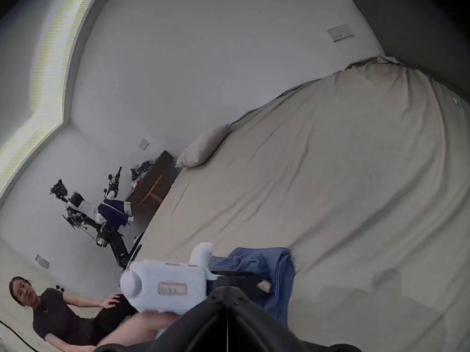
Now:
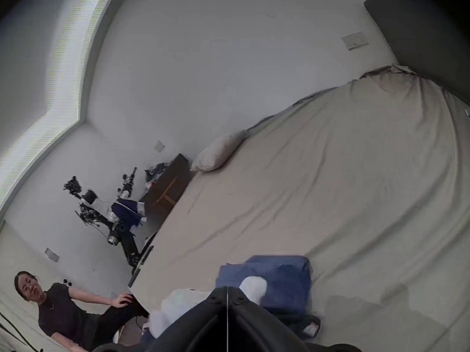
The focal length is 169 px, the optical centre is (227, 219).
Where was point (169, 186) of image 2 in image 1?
[155, 184]
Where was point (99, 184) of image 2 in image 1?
[85, 186]
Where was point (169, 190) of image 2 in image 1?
[155, 188]
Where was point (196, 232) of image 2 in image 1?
[182, 229]
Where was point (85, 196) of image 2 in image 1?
[72, 199]
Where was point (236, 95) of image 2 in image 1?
[219, 90]
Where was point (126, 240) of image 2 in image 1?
[115, 240]
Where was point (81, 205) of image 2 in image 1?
[68, 208]
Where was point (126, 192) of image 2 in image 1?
[112, 193]
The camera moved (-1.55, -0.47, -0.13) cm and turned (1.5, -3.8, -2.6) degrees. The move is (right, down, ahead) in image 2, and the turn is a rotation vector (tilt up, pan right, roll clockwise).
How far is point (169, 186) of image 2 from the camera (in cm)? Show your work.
In image 1: (155, 184)
Lens distortion: too large to triangulate
Estimated depth ~ 169.8 cm
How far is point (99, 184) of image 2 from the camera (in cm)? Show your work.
In image 1: (85, 186)
Lens distortion: too large to triangulate
Estimated depth ~ 191.1 cm
